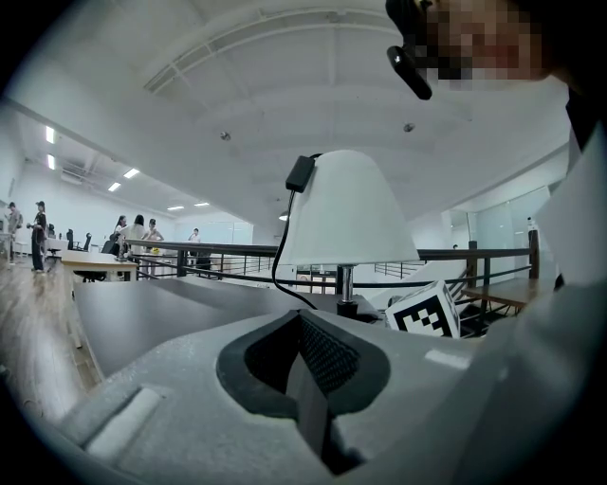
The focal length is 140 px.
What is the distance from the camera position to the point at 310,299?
2.205 ft

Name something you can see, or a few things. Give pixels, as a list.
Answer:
- lamp (346, 213)

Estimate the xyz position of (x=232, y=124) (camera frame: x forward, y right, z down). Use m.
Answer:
(2.266, -1.428, -2.404)

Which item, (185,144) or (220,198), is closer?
(185,144)

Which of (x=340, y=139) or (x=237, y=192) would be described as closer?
(x=340, y=139)

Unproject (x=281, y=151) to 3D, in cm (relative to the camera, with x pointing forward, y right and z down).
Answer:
(320.4, -53.7, -227.0)

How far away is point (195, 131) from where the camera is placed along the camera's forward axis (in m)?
2.06

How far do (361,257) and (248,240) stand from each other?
591.1cm

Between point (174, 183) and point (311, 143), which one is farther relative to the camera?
point (311, 143)

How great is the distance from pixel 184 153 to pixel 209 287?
2.98 meters

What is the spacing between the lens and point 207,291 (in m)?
0.63

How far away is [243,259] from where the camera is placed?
208.21 inches

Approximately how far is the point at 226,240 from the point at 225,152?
11.471ft

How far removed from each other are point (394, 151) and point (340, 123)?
5.117ft

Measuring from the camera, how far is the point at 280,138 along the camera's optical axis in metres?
2.81

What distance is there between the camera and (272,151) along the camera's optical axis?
3.19 meters

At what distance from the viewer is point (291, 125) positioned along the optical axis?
2.46m

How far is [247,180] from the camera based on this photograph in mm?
4156
